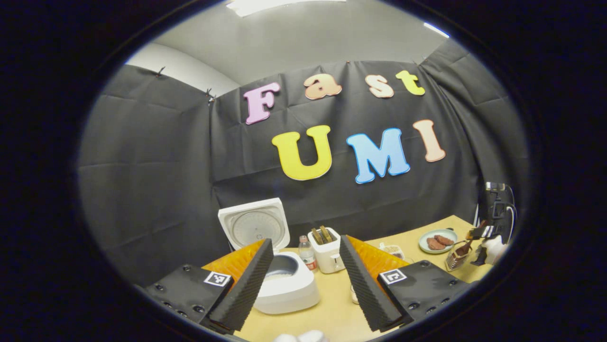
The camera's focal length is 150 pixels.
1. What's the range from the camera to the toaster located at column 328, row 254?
56.0 centimeters
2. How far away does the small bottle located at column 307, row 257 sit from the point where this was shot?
60.3 centimeters
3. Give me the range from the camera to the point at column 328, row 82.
92.6 centimeters
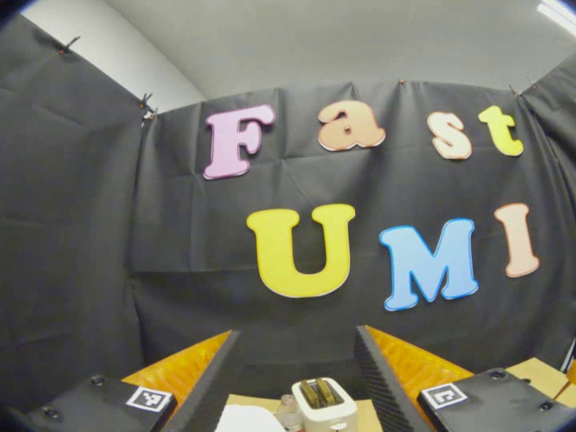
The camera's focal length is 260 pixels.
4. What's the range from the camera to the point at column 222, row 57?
223.4 centimeters
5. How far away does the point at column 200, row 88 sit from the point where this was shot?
269.5 centimeters
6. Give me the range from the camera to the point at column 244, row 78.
254.3 centimeters
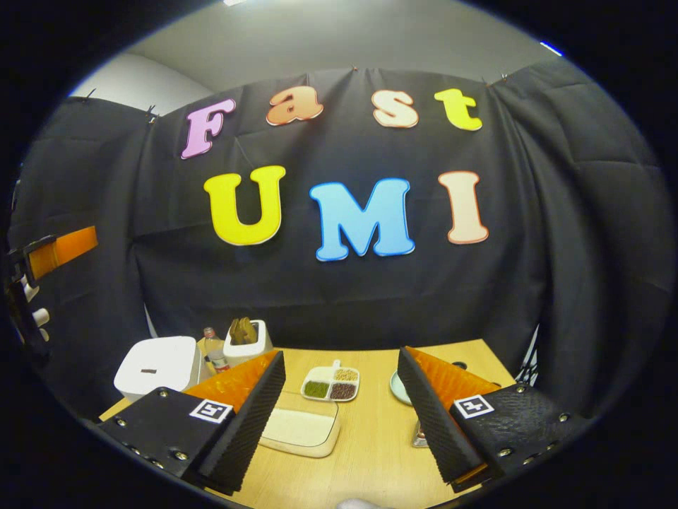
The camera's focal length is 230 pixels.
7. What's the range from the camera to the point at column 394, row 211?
75.1 centimeters
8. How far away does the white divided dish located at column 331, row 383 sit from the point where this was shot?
53.6 centimeters
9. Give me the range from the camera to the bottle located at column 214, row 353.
50.5 centimeters
